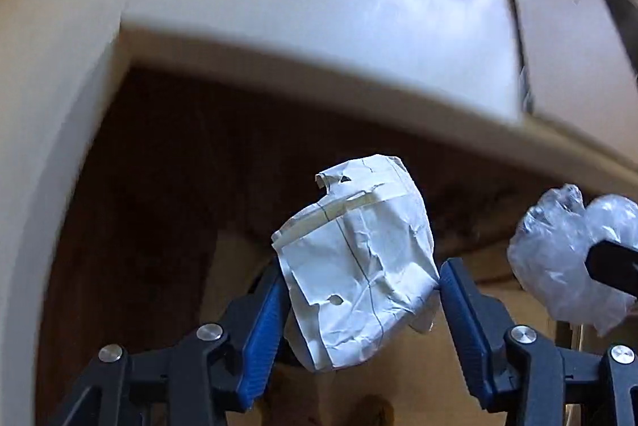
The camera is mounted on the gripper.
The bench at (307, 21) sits 0.191 metres from the camera.
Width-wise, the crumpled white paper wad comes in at 0.050 metres.
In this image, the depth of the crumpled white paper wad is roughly 0.110 metres.
